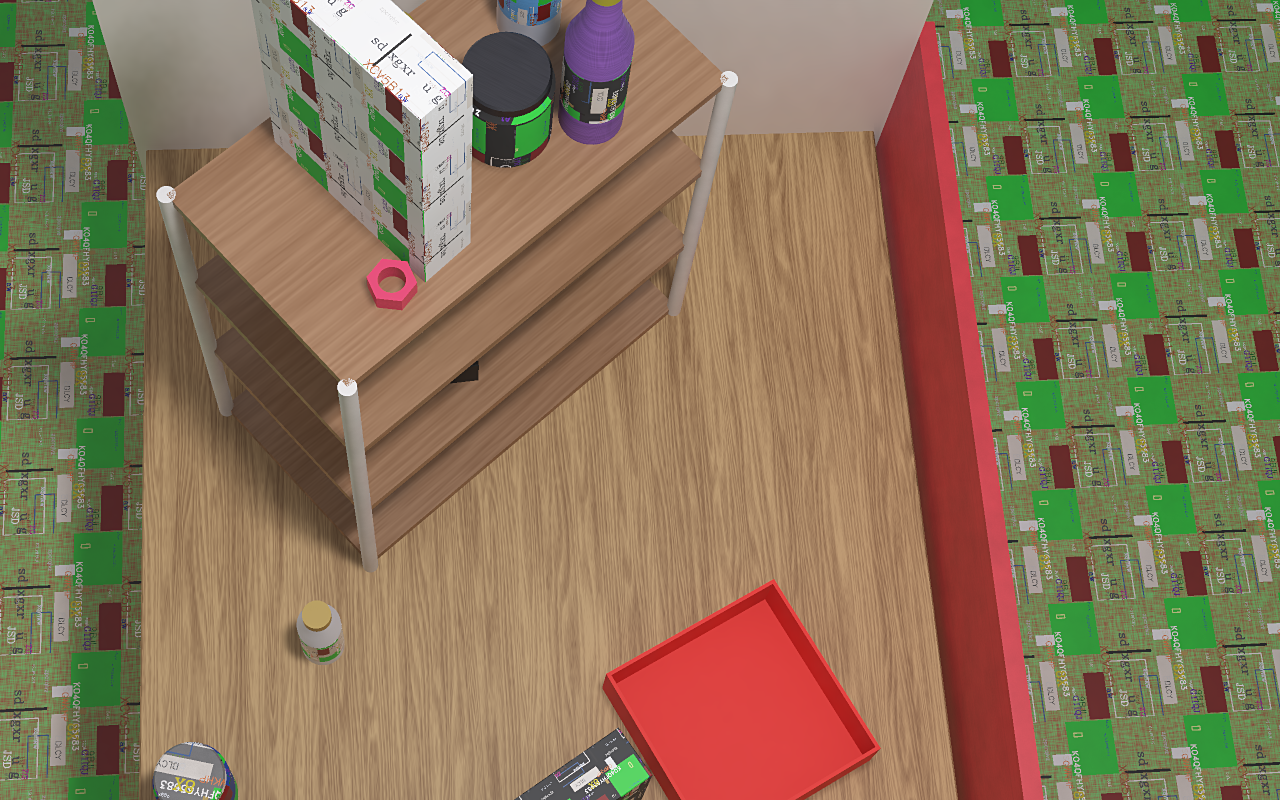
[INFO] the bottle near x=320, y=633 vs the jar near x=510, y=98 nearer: The jar
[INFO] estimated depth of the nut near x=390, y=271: 6.1 ft
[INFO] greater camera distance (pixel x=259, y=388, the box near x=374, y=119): Pixel x=259, y=388
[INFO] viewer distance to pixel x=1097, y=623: 10.0 ft
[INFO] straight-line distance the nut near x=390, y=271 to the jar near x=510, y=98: 0.6 ft
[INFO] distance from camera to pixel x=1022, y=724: 6.9 ft
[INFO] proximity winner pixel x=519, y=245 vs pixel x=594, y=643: Pixel x=519, y=245
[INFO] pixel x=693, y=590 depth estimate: 7.7 ft
